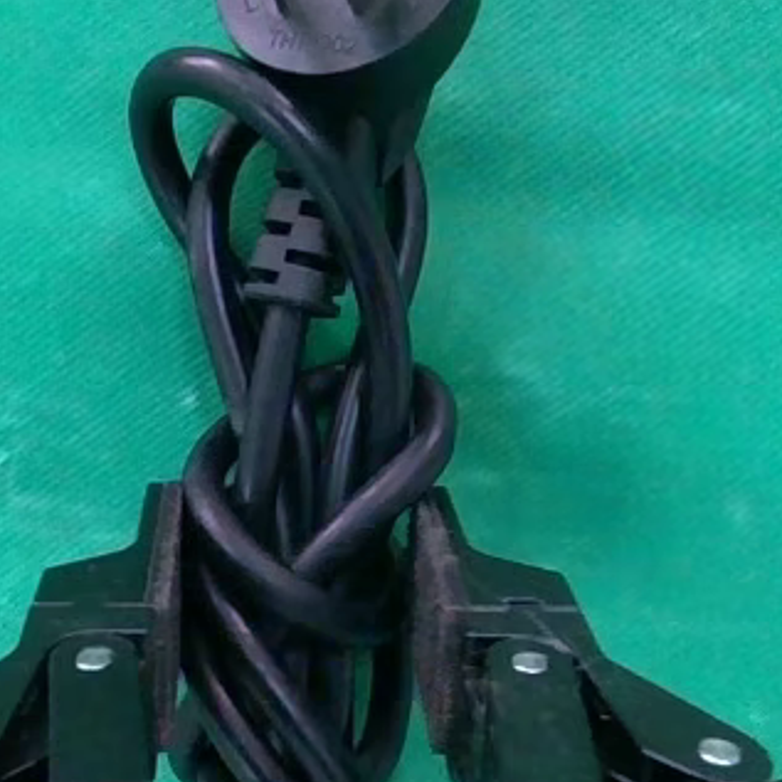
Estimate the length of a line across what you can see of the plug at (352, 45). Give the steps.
Physical size: about 2.9 cm
Edges: (238, 45), (462, 45)
Size in the image = 462 - 238 = 224 px
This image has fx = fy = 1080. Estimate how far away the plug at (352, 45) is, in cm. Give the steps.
Distance = focal length * physical size / size in the image = 1080 * 2.9 / 224 = 14.0 cm
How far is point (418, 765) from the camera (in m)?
0.193
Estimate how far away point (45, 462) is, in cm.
18.7
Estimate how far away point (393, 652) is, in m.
0.164
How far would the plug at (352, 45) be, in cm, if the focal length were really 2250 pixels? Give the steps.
Distance = focal length * physical size / size in the image = 2250 * 2.9 / 224 = 29.1 cm
